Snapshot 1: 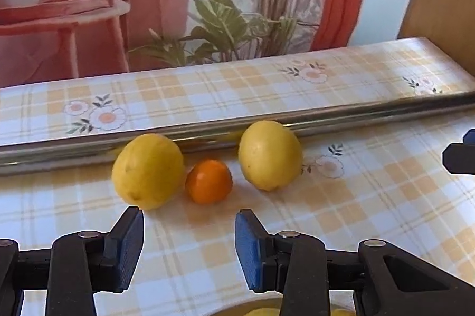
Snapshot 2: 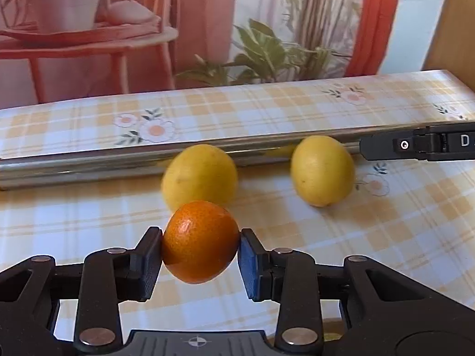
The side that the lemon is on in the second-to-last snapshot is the left.
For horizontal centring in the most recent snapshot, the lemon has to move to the left.
